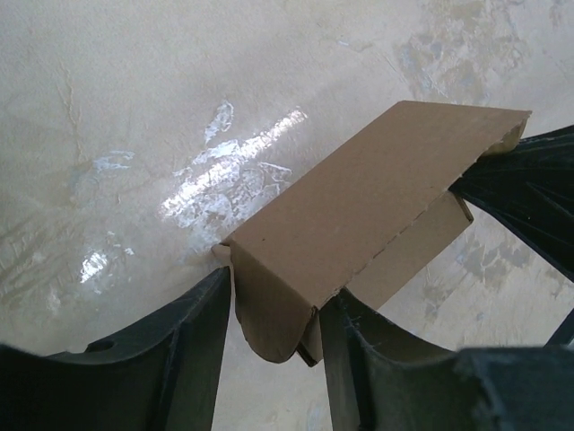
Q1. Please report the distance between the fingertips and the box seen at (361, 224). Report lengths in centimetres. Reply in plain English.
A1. Distance from the claw tips to the box seen at (361, 224) is estimated at 4.6 centimeters.

